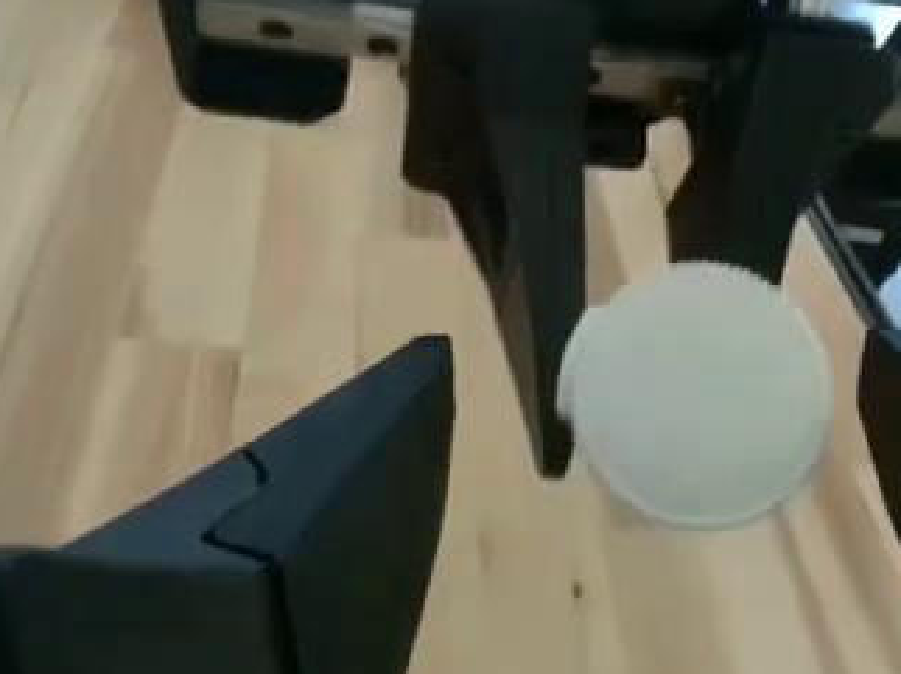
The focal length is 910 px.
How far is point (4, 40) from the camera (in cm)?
43.6
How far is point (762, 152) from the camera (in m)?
0.16
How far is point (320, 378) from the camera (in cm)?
34.7
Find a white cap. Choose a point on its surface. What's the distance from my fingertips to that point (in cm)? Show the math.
Where the fingertips would meet: pixel (658, 374), depth ~ 11.0 cm
White cap: pixel (692, 395), depth ~ 8.6 cm
Ahead = object depth - fingertip depth = 8.6 - 11.0 = -2.4 cm
Right of the fingertips ~ 0.1 cm
Down from the fingertips ~ -0.2 cm
Distance = sqrt(ahead**2 + right**2 + down**2) = sqrt((-2.4)**2 + 0.1**2 + (-0.2)**2) = 2.4 cm
